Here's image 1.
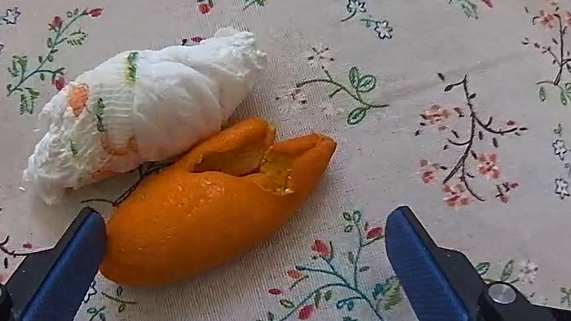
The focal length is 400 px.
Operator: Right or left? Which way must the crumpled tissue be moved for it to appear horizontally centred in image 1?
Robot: right
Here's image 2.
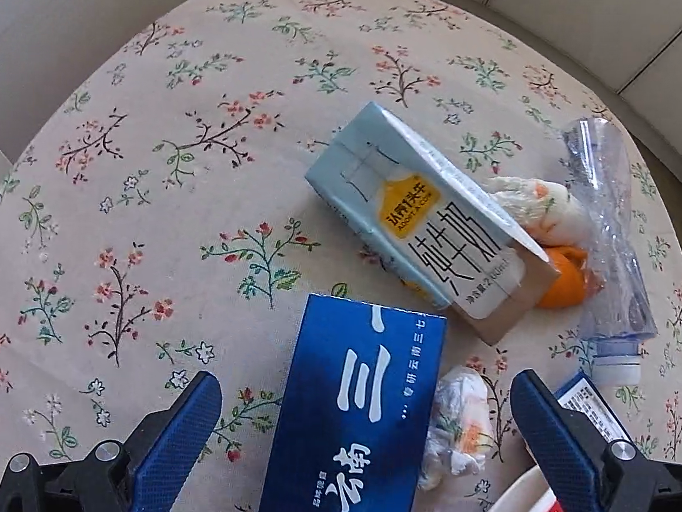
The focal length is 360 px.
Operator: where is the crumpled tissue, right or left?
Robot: right
